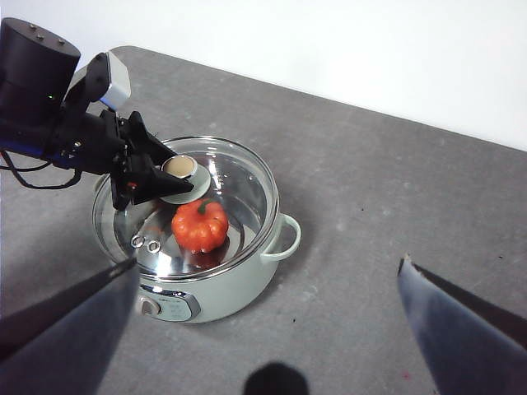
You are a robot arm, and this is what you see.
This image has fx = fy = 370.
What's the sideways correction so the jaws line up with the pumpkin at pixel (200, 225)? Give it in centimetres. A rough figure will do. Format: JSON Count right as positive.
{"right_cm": -10}
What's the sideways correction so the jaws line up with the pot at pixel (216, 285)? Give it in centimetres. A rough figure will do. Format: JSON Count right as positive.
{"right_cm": -6}
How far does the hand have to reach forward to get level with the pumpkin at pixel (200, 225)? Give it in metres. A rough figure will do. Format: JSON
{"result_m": 0.35}
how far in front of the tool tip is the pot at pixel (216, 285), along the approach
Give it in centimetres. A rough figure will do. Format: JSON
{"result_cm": 26}
